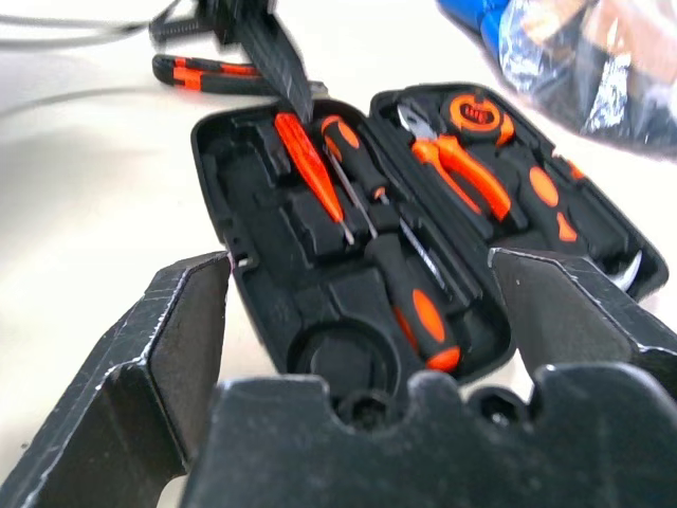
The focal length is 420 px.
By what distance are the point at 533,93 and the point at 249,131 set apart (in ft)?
0.923

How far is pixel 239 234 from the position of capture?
246 mm

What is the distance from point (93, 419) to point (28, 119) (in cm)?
33.7

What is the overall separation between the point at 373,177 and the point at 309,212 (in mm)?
59

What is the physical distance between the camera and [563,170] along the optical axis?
32.7 centimetres

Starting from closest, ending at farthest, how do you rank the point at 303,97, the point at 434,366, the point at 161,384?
the point at 161,384 < the point at 434,366 < the point at 303,97

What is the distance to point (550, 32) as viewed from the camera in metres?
0.389

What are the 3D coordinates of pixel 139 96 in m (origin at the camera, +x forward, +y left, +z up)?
(0.339, 0.158, 0.128)

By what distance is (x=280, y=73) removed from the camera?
0.292 meters

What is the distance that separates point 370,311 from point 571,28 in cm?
35.4

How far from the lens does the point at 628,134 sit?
16.15 inches

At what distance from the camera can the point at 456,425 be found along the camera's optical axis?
0.044 meters

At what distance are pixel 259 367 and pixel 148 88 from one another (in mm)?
264

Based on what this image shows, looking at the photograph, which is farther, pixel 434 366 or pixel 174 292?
pixel 434 366

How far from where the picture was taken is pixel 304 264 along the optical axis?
0.833 ft

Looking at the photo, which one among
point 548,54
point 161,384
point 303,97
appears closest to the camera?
point 161,384

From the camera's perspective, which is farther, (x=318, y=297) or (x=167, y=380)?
(x=318, y=297)

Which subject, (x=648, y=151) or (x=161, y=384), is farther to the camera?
(x=648, y=151)

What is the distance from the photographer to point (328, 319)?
0.752 feet

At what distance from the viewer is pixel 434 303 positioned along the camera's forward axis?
0.244 m

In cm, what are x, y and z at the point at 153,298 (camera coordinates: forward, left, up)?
(6.8, 2.9, -0.8)

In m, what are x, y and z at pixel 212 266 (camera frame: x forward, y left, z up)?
(0.087, 0.025, -0.003)

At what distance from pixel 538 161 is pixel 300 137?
197mm
